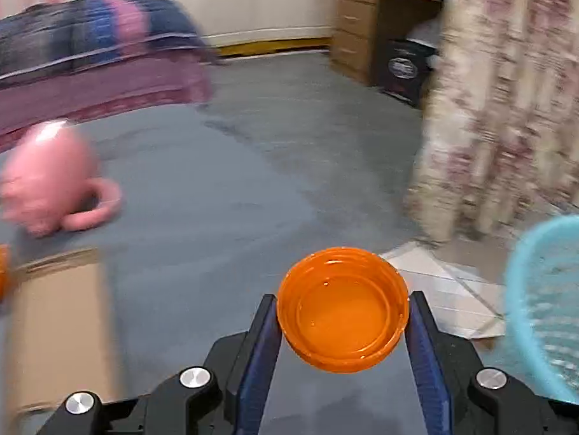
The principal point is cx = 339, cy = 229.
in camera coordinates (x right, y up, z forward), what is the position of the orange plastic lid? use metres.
(0.000, -0.030, 0.116)
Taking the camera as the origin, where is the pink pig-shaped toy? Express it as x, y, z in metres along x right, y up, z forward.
(-0.220, 0.022, 0.236)
